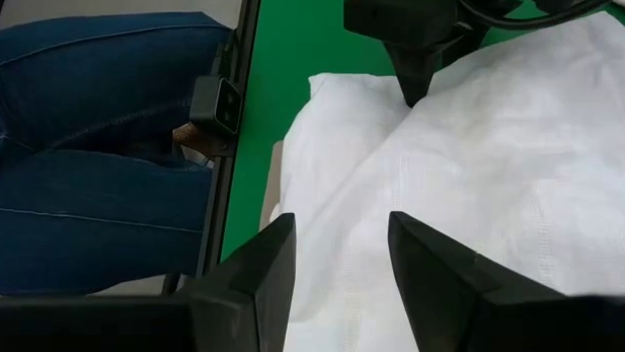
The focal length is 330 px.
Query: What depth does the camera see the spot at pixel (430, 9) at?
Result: 18.7 cm
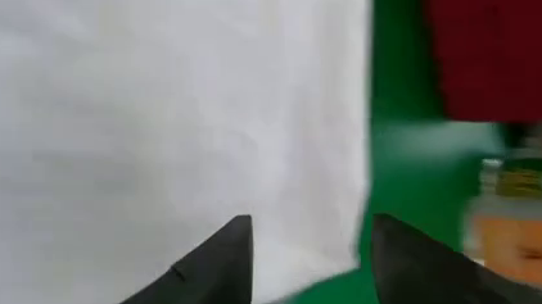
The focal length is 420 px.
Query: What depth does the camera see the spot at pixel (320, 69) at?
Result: 29.8 cm
